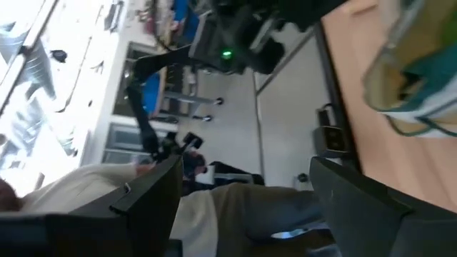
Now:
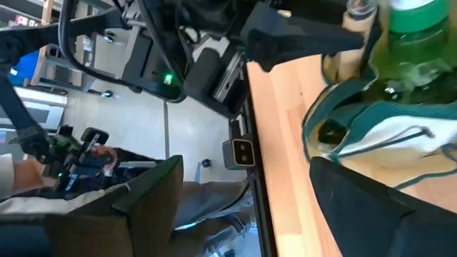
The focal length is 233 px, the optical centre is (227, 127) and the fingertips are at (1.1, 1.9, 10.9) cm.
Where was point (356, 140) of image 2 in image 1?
[438, 87]
